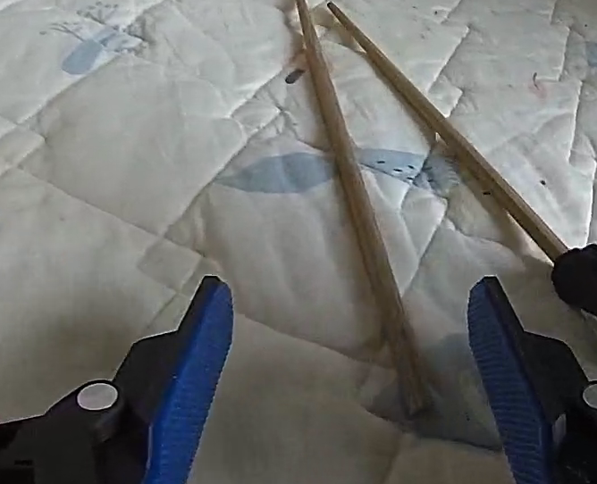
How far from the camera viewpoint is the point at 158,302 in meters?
0.155

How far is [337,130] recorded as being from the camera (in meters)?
0.211

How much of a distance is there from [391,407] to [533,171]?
0.433 ft

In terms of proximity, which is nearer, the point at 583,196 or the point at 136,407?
the point at 136,407

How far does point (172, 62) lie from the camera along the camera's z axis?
226 millimetres

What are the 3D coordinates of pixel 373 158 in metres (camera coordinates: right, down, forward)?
(0.029, -0.032, 0.210)

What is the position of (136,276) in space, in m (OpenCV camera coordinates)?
(-0.048, 0.011, 0.159)

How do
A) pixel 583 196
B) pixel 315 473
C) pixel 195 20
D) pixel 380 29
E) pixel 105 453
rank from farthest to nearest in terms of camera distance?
pixel 380 29, pixel 195 20, pixel 583 196, pixel 315 473, pixel 105 453

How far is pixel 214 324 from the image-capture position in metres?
0.114

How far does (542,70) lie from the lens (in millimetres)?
286

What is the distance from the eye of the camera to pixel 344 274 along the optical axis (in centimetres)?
17.3

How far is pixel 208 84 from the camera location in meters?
0.221

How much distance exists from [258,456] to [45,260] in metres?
0.084

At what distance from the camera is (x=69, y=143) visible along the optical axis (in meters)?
0.185

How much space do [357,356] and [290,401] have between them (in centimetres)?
2.4

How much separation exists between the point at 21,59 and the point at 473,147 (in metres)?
0.199

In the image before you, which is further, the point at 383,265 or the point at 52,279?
the point at 383,265

